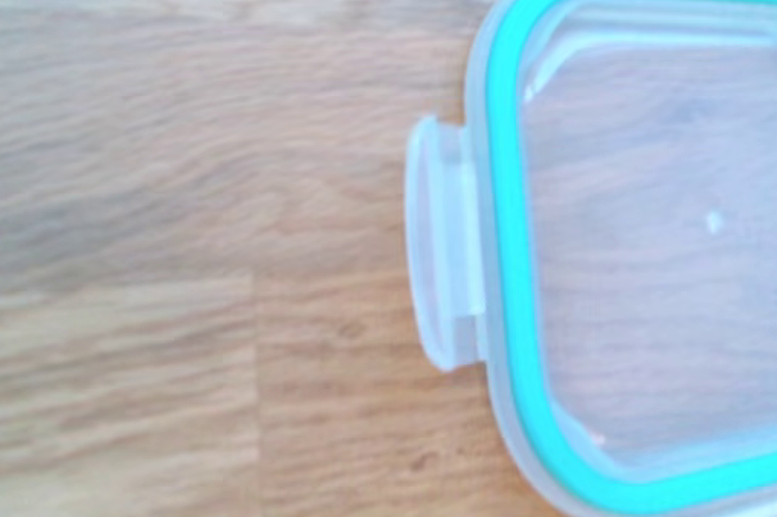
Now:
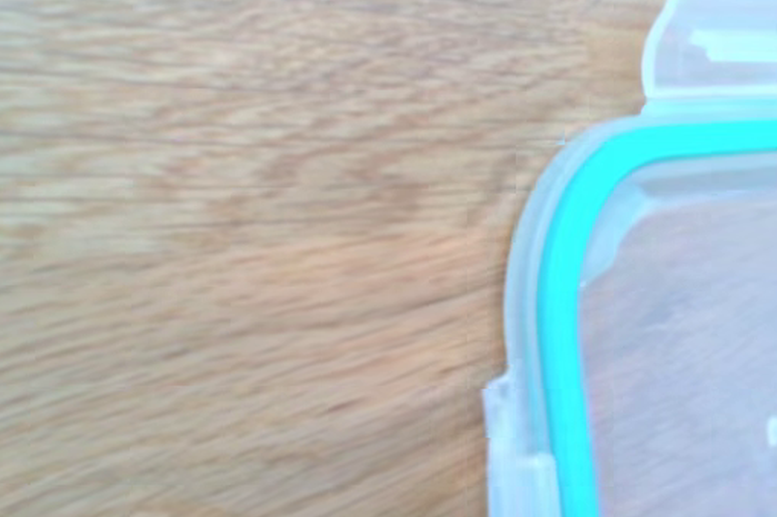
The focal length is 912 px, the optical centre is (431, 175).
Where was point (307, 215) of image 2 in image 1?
[409, 12]
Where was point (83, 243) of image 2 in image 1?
[276, 12]
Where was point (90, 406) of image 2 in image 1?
[283, 104]
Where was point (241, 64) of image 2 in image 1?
out of view
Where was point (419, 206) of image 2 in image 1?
[486, 15]
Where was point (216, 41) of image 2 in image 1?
out of view
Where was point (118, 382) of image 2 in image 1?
[298, 93]
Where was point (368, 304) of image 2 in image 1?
[452, 73]
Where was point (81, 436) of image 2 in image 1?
[278, 120]
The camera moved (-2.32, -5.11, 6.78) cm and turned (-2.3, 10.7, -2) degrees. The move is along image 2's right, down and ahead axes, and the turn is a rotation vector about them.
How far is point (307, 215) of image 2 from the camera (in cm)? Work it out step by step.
Match in image 1: (409, 12)
Lens distortion: small
Corrected for the turn = (409, 12) rotated by (2.3, -10.7, 2) degrees = (242, -34)
Disparity in y = -34 - 215 = -249 px
Pixels from centre = -34 - 175 = -209 px
Depth = (focal length * move down - pixels from centre * move ahead) / disparity = (912 * (-5.11) - (-209) * 6.78) / (-249) = (-4660.32 - (-1417.02)) / (-249) = -3243.3 / (-249) = 13.0 cm
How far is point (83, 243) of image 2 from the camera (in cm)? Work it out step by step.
Match in image 1: (276, 12)
Lens distortion: small
Corrected for the turn = (276, 12) rotated by (2.3, -10.7, 2) degrees = (98, -44)
Disparity in y = -44 - 243 = -287 px
Pixels from centre = -44 - 175 = -219 px
Depth = (focal length * move down - pixels from centre * move ahead) / disparity = (912 * (-5.11) - (-219) * 6.78) / (-287) = (-4660.32 - (-1484.82)) / (-287) = -3175.5 / (-287) = 11.1 cm
